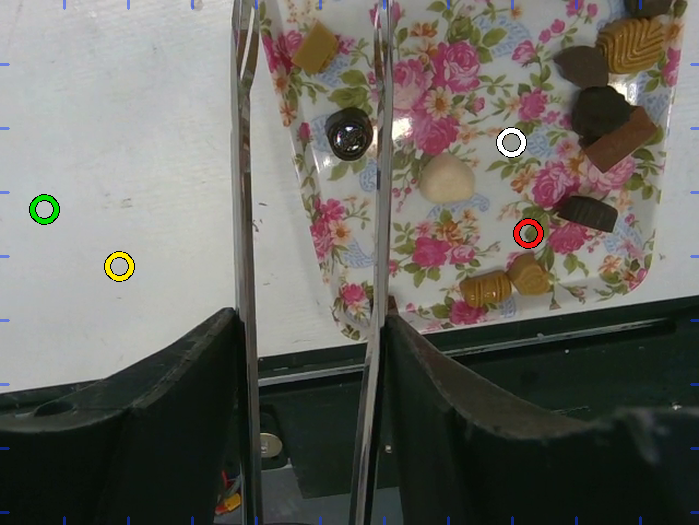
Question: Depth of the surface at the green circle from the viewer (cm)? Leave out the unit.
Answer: 29.6

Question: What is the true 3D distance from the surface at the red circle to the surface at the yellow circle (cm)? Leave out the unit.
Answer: 27.8

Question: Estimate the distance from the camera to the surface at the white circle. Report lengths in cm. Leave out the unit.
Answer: 28.8

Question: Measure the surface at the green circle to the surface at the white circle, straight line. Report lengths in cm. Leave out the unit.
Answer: 29.7

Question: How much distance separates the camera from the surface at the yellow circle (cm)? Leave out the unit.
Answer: 31.8

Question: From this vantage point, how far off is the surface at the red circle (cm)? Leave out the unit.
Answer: 31.9

